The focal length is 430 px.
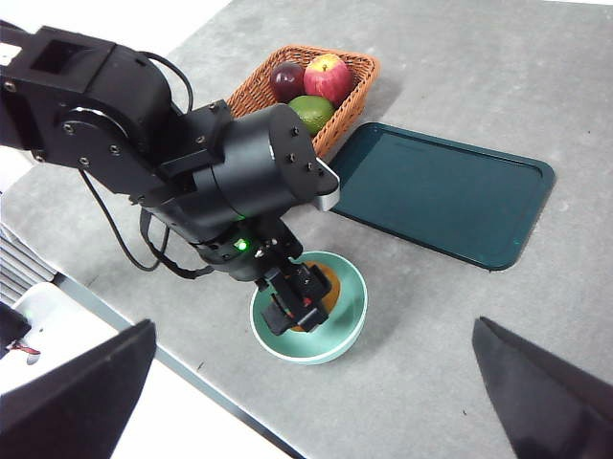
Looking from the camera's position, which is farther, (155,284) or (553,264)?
(155,284)

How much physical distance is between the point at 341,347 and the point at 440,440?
4.59 inches

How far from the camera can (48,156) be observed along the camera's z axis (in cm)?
25.2

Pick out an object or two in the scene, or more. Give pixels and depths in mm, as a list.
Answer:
- dark green plate (441, 196): 530 mm
- bowl (350, 325): 433 mm

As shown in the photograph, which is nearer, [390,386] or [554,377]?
[554,377]

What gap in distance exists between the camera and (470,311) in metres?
0.442

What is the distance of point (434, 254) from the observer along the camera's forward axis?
0.490 meters

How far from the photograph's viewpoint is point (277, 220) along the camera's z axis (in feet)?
1.150

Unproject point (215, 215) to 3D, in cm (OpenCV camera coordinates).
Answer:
(-6.5, -0.8, 28.5)

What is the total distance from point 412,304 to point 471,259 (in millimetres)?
82

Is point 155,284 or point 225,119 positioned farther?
point 155,284

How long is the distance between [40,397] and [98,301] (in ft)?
1.784

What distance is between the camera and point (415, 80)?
0.675 metres

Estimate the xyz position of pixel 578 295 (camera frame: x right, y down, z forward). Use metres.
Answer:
(0.259, 0.067, 0.426)

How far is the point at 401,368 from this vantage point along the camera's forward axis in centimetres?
42.4

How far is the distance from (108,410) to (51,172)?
0.790 metres

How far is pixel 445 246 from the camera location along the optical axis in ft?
1.599

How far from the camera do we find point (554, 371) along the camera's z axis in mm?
90
